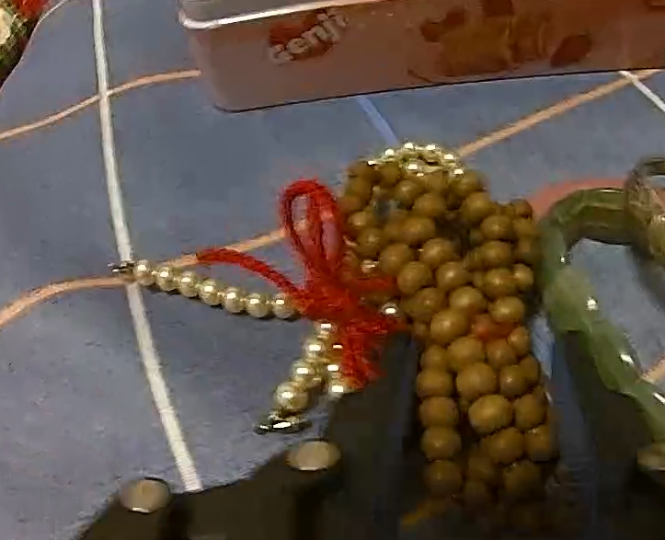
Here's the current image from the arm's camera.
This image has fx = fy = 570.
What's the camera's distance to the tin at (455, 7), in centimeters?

16.2

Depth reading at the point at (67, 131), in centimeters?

19.6

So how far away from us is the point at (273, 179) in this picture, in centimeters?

17.7

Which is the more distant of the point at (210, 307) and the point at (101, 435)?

point at (210, 307)

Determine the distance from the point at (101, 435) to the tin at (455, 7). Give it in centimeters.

16.0

